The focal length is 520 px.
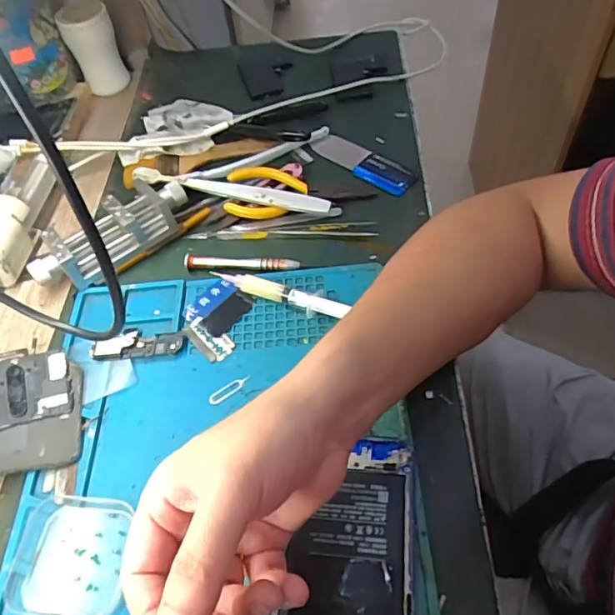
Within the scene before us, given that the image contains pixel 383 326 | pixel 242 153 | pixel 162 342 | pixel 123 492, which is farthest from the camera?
pixel 242 153

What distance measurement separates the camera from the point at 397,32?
2.000 feet

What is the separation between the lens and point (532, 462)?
555 mm

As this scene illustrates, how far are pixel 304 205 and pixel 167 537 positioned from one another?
11.29 inches

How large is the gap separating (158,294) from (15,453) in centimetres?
14.8

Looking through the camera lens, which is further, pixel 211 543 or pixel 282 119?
pixel 282 119

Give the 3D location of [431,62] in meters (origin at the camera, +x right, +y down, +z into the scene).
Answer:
(0.131, -0.258, 0.551)

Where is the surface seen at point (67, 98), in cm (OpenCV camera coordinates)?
(-25.7, -22.4, 56.0)

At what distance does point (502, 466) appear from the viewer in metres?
0.574

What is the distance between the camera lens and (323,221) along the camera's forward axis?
44.1cm

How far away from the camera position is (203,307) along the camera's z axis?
15.85 inches

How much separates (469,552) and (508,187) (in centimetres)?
24.1

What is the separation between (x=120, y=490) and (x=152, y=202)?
0.234 m

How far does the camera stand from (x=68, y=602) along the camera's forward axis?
0.290m

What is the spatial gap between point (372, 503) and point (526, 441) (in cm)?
33.6

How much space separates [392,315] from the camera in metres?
0.290

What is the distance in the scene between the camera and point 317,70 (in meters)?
0.587

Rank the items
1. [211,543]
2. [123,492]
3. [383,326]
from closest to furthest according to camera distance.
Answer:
[211,543] → [383,326] → [123,492]

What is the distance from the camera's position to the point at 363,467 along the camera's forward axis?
316 mm

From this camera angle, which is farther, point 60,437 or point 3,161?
point 3,161

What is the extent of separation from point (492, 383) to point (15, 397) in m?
0.484

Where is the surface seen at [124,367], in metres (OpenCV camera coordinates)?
(-0.132, 0.043, 0.377)
